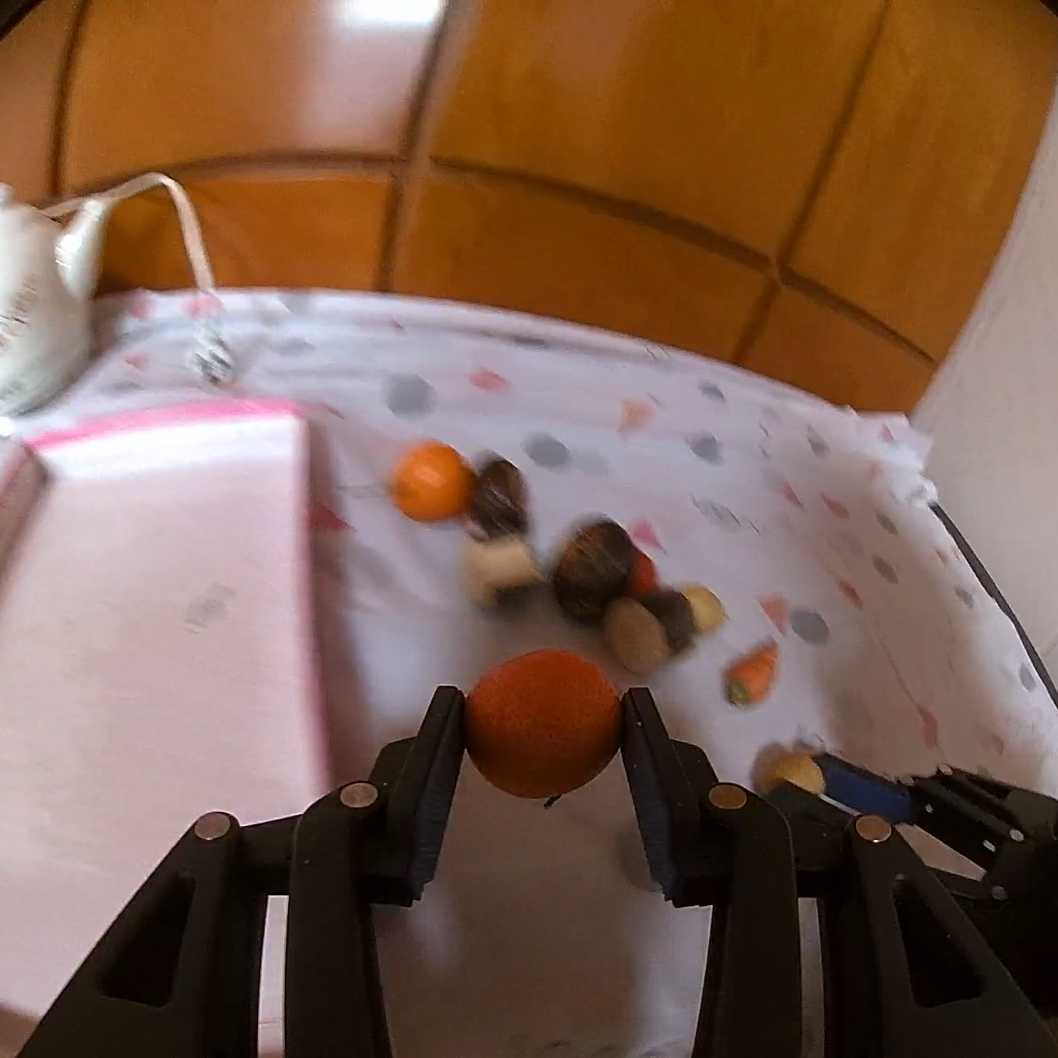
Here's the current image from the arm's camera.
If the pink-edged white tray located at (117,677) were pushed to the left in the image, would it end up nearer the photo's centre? no
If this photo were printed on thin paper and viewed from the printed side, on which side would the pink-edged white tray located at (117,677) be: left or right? left
